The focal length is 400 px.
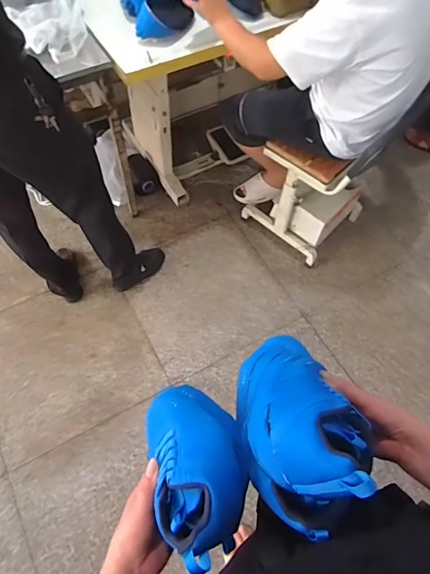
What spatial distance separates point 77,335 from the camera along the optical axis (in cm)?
156.8

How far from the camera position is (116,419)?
4.722 ft

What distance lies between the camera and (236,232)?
1.840 m

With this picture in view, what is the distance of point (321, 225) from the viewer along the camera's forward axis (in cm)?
158.4

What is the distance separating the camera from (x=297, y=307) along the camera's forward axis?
5.426ft

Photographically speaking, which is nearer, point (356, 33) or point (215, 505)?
point (215, 505)

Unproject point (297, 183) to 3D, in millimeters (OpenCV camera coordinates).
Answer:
(312, -389, 1504)

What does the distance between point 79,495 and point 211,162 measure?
1559 millimetres

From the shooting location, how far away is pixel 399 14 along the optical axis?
1.013 meters

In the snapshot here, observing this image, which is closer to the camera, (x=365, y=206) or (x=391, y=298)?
(x=391, y=298)

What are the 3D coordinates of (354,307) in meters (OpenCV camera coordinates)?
(0.582, 0.084, 1.670)

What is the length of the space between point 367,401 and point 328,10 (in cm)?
99.4

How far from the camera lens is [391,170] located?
2.004 metres

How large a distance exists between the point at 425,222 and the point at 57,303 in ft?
5.568

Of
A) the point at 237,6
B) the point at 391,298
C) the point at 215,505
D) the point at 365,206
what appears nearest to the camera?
the point at 215,505

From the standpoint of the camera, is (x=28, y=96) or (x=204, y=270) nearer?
(x=28, y=96)

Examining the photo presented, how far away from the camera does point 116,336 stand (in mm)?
1574

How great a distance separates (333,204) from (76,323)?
3.702 ft

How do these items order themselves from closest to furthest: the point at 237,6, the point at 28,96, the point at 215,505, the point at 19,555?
the point at 215,505
the point at 28,96
the point at 19,555
the point at 237,6

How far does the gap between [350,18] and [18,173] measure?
37.25 inches

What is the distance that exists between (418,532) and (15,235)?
1278 millimetres

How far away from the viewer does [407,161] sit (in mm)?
2025

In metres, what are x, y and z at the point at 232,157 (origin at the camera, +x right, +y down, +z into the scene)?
(0.090, -0.652, 2.007)
